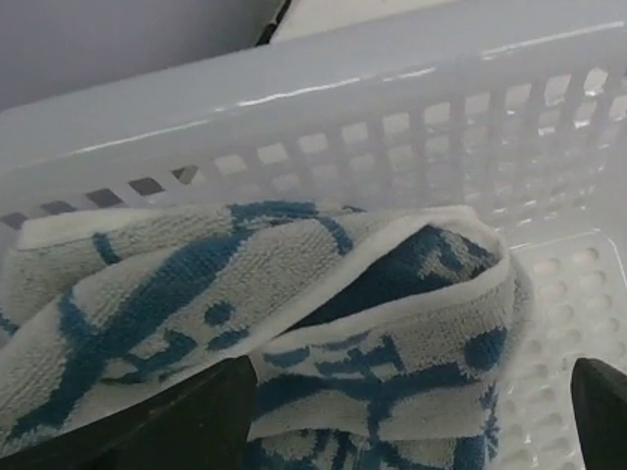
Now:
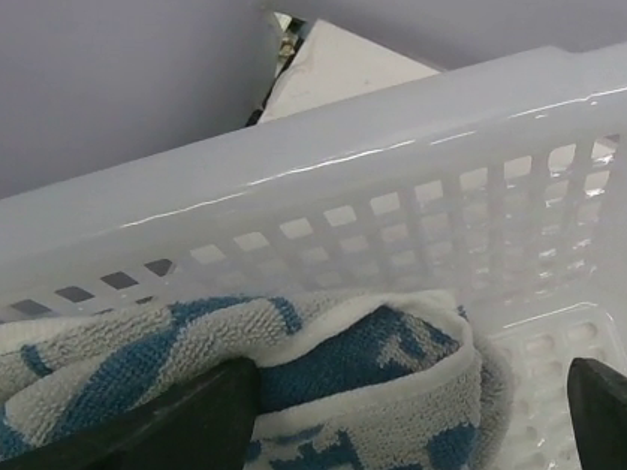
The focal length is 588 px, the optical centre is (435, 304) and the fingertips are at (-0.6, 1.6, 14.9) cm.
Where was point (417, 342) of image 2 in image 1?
[456, 256]
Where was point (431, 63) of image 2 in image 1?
out of view
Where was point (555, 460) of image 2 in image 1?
[557, 372]
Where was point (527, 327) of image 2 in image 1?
[536, 250]
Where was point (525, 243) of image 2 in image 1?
[549, 163]
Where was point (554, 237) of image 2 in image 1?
[574, 159]
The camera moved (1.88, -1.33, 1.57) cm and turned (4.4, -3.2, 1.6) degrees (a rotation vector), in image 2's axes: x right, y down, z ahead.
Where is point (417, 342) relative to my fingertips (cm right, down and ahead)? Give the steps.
Match in image 1: (456, 256)
Lens distortion: small
Without the rotation = (456, 256) rotated by (-4.4, 3.2, -1.6) degrees = (488, 300)
Shift in x = 488 - 417 = 71 px
Pixels from centre = 488 - 435 = 53 px
Depth = (focal length * move right - pixels from centre * move ahead) / shift = (588 * 1.88 - 53 * 1.57) / 71 = (1105.44 - 83.21) / 71 = 1022.23 / 71 = 14.4 cm
Right of the camera = (x - centre x) * depth / focal length = (417 - 435) * 14.4 / 588 = -0.4 cm
Down from the camera = (y - centre y) * depth / focal length = (342 - 304) * 14.4 / 588 = 0.9 cm
From the fingertips = (right, down, depth) - fingertips = (-0.4, 0.9, 14.4) - (-0.6, 1.6, 14.9) = (0.2, -0.7, -0.5) cm
Is that point where the fingertips would close? yes
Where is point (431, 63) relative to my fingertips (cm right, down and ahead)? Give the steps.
Match in image 1: out of view, so can't triangulate
Estimated depth: about 25.1 cm
Right of the camera = (x - centre x) * depth / focal length = (431 - 435) * 25.1 / 588 = -0.2 cm
Down from the camera = (y - centre y) * depth / focal length = (63 - 304) * 25.1 / 588 = -10.3 cm
From the fingertips = (right, down, depth) - fingertips = (-0.2, -10.3, 25.1) - (-0.6, 1.6, 14.9) = (0.4, -11.9, 10.2) cm
Is that point where the fingertips would close? no
